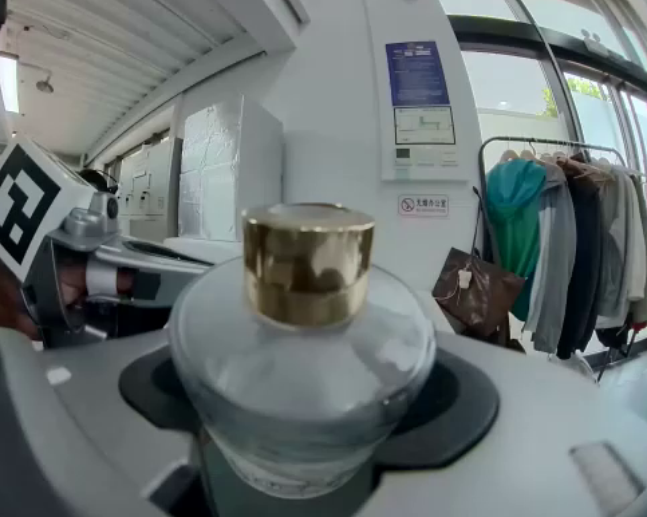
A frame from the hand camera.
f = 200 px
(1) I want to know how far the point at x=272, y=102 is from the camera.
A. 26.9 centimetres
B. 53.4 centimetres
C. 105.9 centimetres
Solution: C
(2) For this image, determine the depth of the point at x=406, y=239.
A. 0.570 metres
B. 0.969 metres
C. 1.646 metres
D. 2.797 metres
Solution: B
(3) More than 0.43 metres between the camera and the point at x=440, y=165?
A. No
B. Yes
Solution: B
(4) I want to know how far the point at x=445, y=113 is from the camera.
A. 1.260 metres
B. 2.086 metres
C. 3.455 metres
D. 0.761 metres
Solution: D
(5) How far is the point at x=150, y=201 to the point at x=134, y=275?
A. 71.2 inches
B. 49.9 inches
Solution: B
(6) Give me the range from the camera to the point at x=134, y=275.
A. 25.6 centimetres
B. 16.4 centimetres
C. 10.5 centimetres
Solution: C
